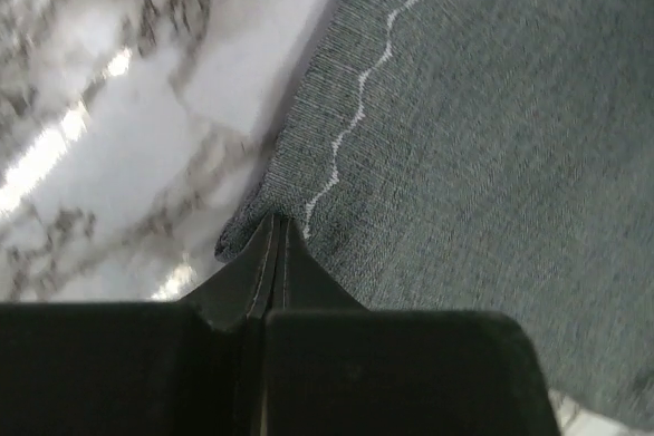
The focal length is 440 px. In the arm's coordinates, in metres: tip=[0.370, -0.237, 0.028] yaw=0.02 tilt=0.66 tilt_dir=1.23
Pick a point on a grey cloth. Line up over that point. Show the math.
Grey cloth: at (462, 165)
Where the gripper would land: (277, 220)
Gap right in the picture ~ 0.073 m
Gap up in the picture ~ 0.016 m
Picture right, in the arm's axes = (cos(yaw), sin(yaw)) = (cos(0.02), sin(0.02)) = (1.000, 0.020)
Picture up, in the arm's axes = (-sin(yaw), cos(yaw)) = (-0.020, 1.000)
Move = gap right * picture right + gap up * picture up = 0.073 * (1.000, 0.020) + 0.016 * (-0.020, 1.000) = (0.073, 0.017) m
Target = tip + move = (0.370, -0.237) + (0.073, 0.017) = (0.443, -0.220) m
Distance to move = sqrt(0.073**2 + 0.017**2) = 0.075 m
Lined up already (within 0.02 m)? 0.075 >= 0.02, so no
